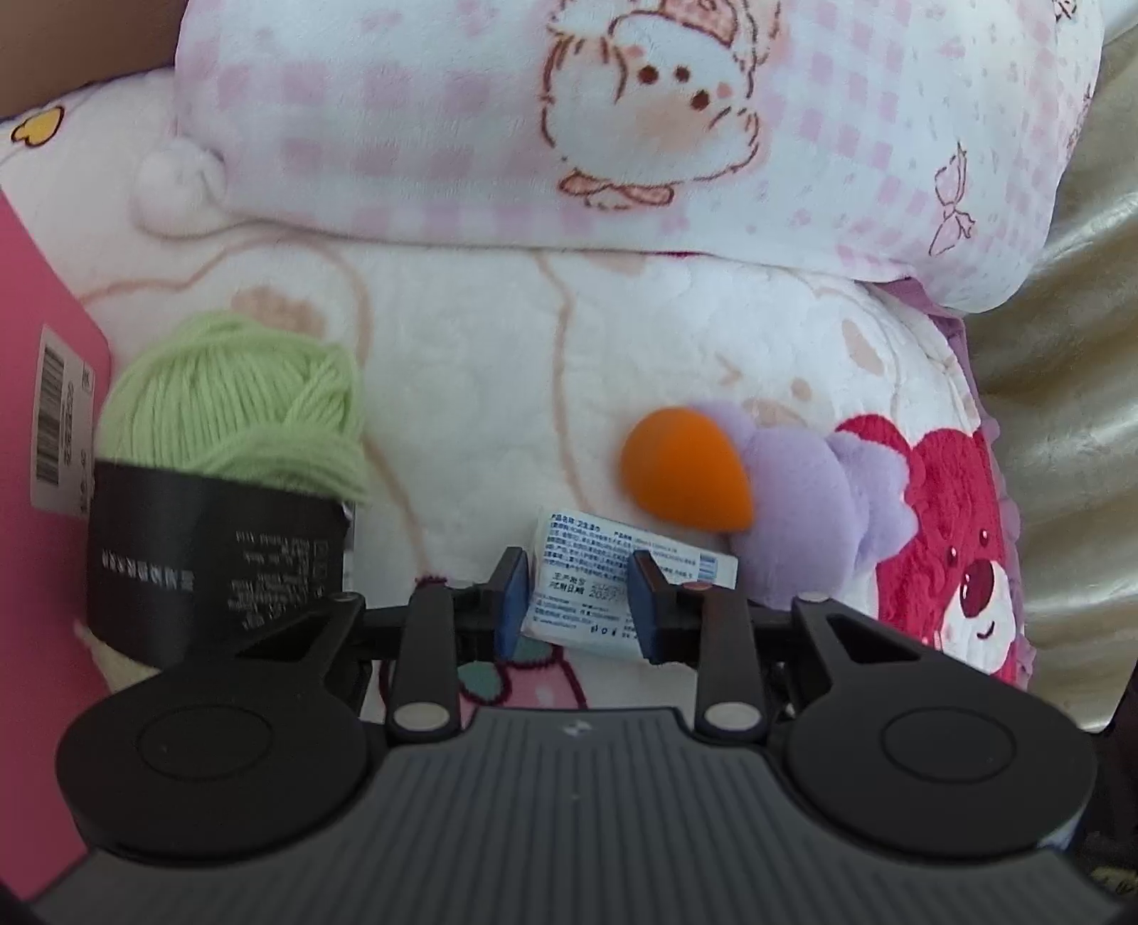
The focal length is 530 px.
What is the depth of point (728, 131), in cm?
18.2
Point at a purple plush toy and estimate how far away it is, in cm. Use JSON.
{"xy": [804, 499], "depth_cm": 18.5}
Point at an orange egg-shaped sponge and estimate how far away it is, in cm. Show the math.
Location: (683, 470)
Edge pixels: (619, 470), (744, 470)
Apparent size = 744 - 619 = 125 px
True size ~ 4.4 cm
Depth = focal length * true size / apparent size = 530 * 4.4 / 125 = 18.7 cm
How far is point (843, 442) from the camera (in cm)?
21.0
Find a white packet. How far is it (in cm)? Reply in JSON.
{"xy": [605, 552], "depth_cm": 14.8}
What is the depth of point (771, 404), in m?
0.229
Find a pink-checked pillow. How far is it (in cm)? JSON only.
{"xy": [498, 107], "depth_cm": 15.2}
